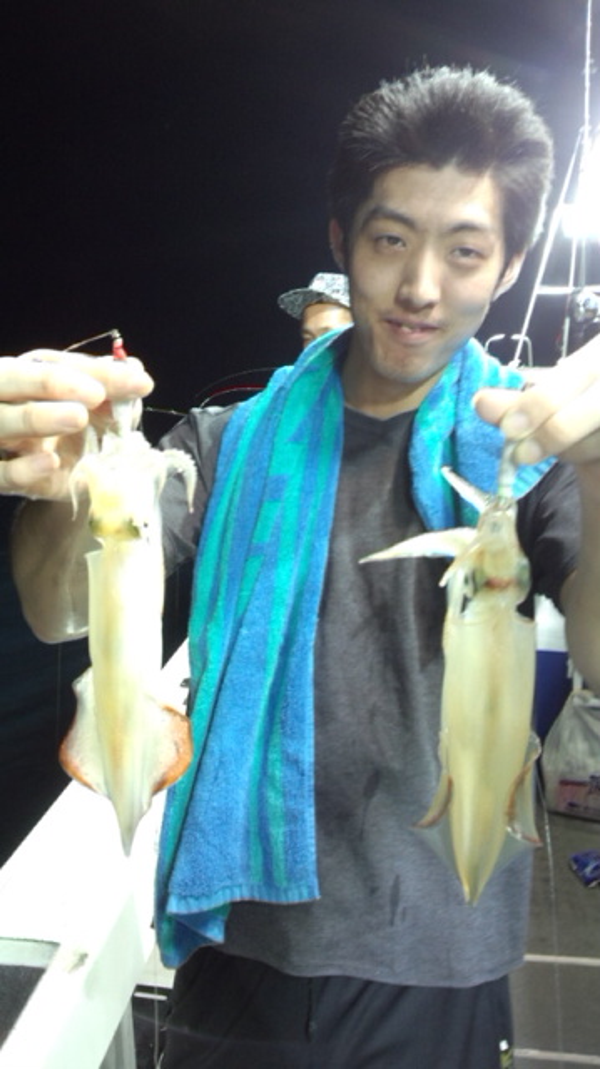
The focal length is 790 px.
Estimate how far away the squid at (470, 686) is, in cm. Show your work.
Opposite edges: (442, 468), (501, 860)
Physical span ≈ 22.8 cm
Apparent span = sqrt((501 - 442)^2 + (860 - 468)^2) = 396 px
Distance = focal length * physical span / apparent span = 790 * 22.8 / 396 = 45.5 cm
